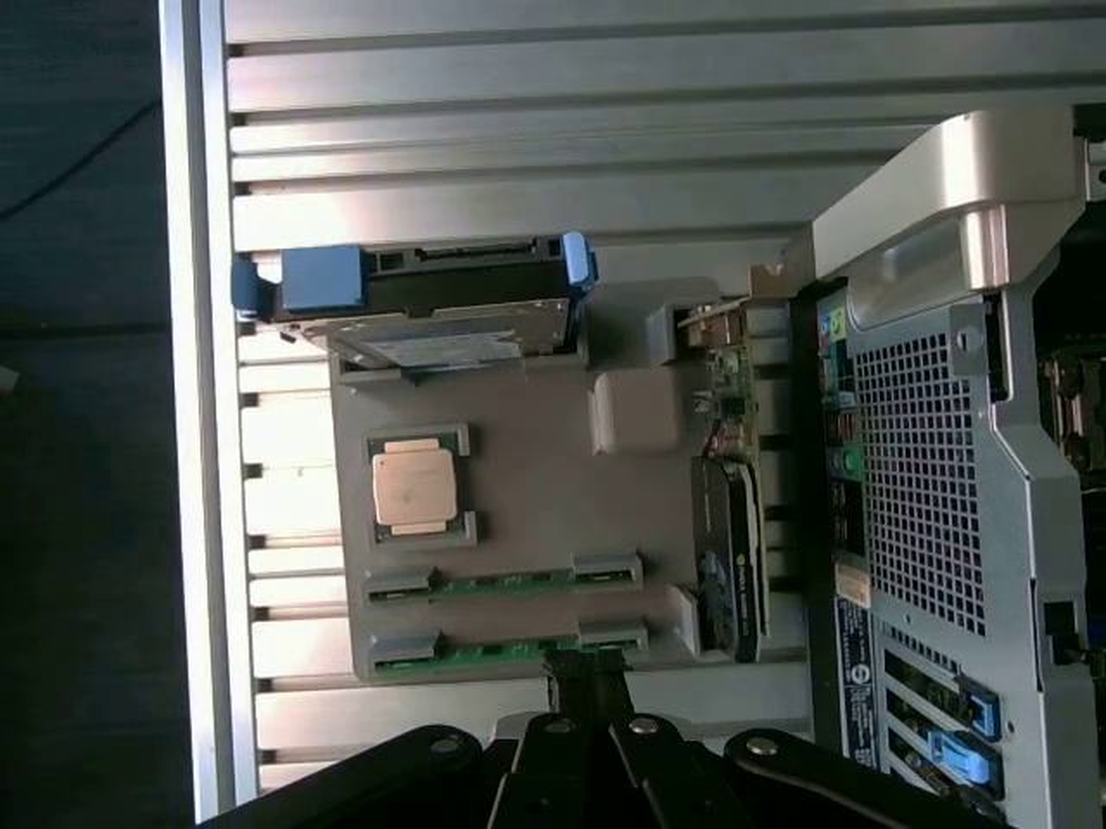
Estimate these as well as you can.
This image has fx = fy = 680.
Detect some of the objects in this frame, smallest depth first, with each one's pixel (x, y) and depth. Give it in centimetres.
1. silver computer case: [973, 563], 24.2 cm
2. green RAM stick: [448, 657], 35.5 cm
3. CPU processor: [417, 496], 35.8 cm
4. green RAM stick: [438, 586], 35.8 cm

